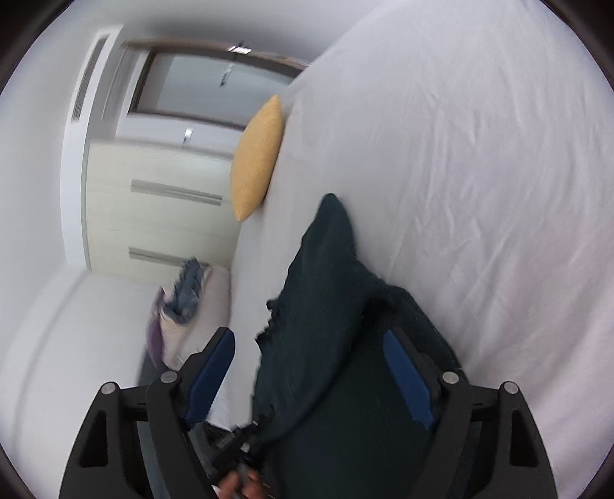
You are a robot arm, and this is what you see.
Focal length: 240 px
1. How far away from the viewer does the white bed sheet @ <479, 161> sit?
roughly 12.3 cm
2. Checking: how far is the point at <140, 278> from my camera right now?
roughly 232.9 cm
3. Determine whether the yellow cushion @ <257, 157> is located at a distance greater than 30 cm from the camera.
yep
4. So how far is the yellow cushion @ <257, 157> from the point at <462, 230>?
roughly 66.4 cm
